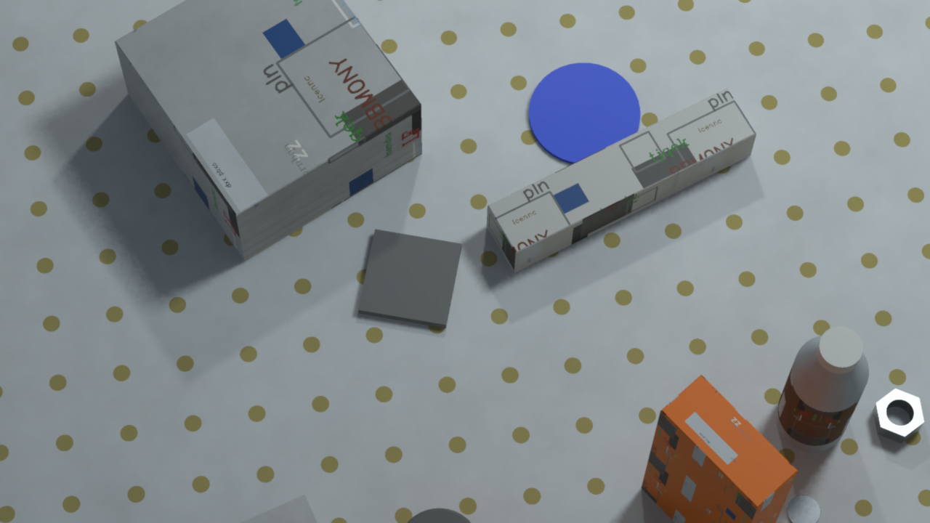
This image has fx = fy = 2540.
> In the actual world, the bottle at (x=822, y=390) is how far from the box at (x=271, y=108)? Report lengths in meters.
About 0.45 m
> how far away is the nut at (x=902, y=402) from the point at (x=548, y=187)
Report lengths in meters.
About 0.31 m
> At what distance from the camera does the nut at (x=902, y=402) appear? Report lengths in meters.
About 1.87 m
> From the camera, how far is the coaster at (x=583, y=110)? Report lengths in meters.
About 1.96 m
